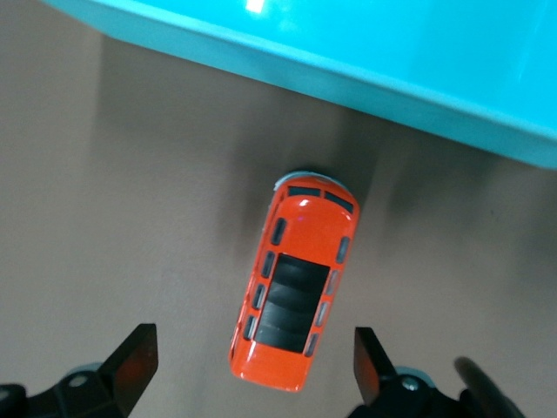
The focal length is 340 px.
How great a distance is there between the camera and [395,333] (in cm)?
23.2

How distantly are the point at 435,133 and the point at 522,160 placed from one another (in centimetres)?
5.8

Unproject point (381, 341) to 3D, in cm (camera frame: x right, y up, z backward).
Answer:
(7.0, -9.2, -23.3)

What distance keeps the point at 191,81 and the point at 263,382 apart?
183 mm

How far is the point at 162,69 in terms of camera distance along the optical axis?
0.210 meters

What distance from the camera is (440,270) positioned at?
8.83 inches

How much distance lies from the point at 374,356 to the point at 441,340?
0.463 ft

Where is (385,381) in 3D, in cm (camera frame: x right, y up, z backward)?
(3.4, -5.6, -11.0)

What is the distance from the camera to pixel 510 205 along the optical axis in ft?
0.710

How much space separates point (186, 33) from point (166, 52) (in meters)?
0.087

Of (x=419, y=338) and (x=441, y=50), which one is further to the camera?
(x=419, y=338)

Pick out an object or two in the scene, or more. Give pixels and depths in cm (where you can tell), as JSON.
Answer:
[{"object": "bus", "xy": [295, 292], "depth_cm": 17.3}, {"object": "box", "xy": [365, 70]}]

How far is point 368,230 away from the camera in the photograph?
0.222m

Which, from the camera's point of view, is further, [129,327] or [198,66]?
[129,327]

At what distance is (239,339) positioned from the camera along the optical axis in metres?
0.183

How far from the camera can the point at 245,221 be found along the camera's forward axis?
8.80 inches

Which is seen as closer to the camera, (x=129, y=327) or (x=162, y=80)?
(x=162, y=80)

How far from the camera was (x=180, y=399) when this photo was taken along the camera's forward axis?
0.804ft
